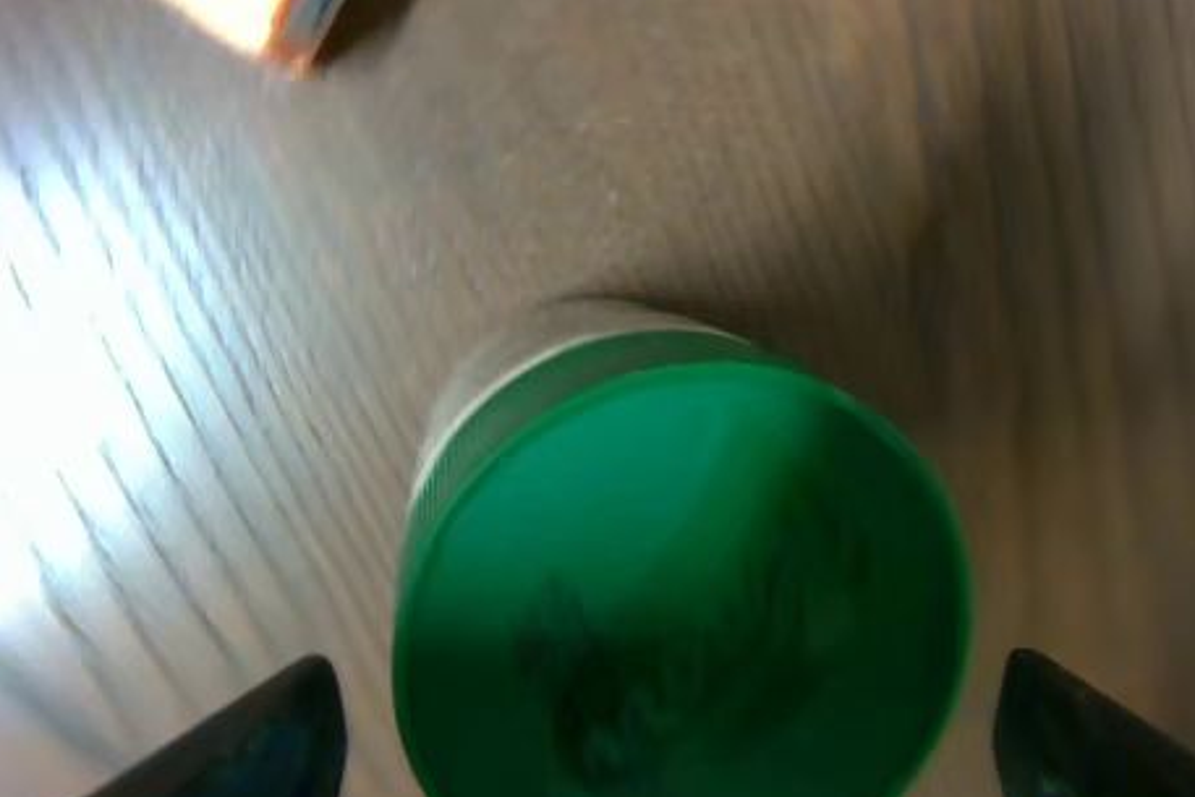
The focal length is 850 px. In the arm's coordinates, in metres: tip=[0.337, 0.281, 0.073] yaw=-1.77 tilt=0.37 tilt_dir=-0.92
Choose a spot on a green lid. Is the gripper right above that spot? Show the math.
Green lid: pixel (681, 625)
Spot straight below the gripper: (654, 728)
Offset right in the image ≈ 0.004 m
Offset up in the image ≈ 0.012 m
Image right, in the arm's axes = (cos(yaw), sin(yaw)) = (cos(-1.77), sin(-1.77)) = (-0.198, -0.980)
Image up, in the arm's axes = (-sin(yaw), cos(yaw)) = (0.980, -0.198)
Move = offset right × image right + offset up × image up = 0.004 × (-0.198, -0.980) + 0.012 × (0.980, -0.198) = (0.011, -0.006) m
Target = tip + move = (0.337, 0.281) + (0.011, -0.006) = (0.348, 0.275) m
Length of the move = √(0.011² + (-0.006)²) = 0.013 m
Lined up (within 0.02 m)? 0.013 < 0.02, so yes
